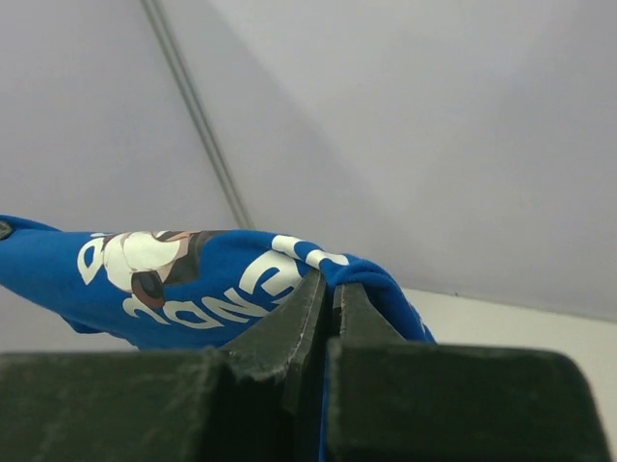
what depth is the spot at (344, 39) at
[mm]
706
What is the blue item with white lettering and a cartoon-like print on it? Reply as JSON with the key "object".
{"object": "printed cloth"}
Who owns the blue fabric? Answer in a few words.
Can't tell from the photo
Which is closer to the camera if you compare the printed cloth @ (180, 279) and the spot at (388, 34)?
printed cloth @ (180, 279)
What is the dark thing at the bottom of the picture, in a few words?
The gripper's black fingers
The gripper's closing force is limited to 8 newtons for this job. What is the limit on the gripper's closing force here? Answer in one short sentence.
The closing force is limited to 8 newtons.
